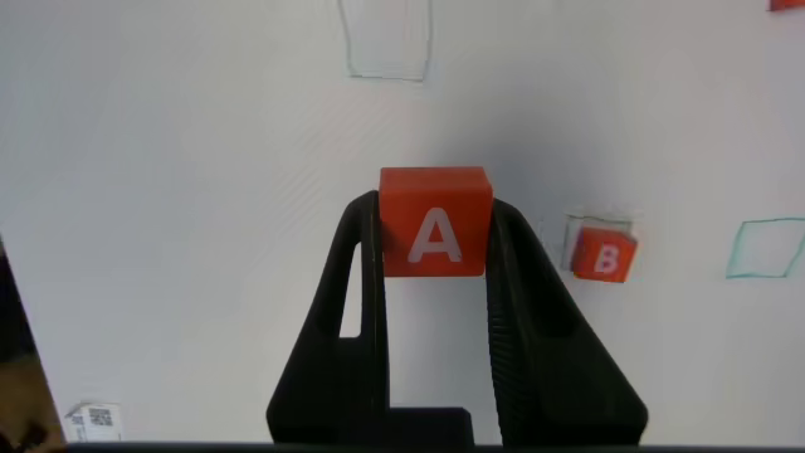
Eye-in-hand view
Operator: I need the width of the block at 434,199. Measure in centimeters. Just the number.
Robot: 2.8
Operator: how far away is the block at 434,199 from the camera in this shot
Measure in centimeters. Just the number.
Robot: 10.4
